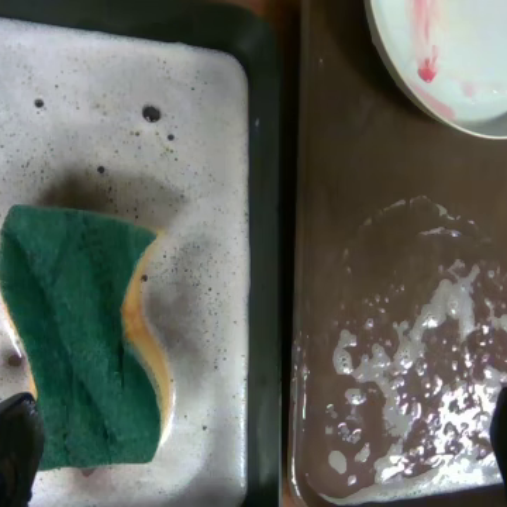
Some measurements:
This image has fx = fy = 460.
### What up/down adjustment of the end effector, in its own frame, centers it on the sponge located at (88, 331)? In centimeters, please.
Go 4.8 cm down.

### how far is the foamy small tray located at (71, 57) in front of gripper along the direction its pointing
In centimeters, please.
Estimated 18.3 cm.

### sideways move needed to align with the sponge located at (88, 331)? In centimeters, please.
Something like 8.2 cm left.

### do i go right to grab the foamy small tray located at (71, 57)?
No

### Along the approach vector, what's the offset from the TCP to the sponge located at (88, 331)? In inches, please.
About 3.8 in along the axis.

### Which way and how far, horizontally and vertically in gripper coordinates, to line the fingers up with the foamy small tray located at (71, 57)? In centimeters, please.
Shift 10.3 cm left and 6.1 cm up.

